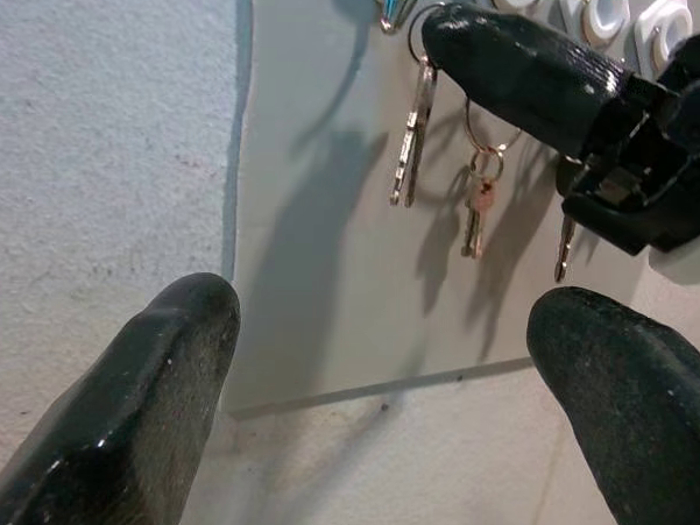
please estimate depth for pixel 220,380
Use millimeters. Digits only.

94

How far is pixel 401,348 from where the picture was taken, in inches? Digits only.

10.0

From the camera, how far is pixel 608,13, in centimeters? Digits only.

23.6

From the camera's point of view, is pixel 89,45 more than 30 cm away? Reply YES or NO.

NO

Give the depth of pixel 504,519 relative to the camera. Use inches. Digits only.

14.5

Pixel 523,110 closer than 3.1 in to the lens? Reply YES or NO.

NO

